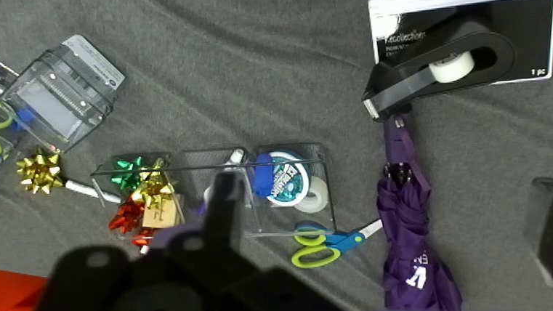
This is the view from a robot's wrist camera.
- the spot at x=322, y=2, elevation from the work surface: 0 inches
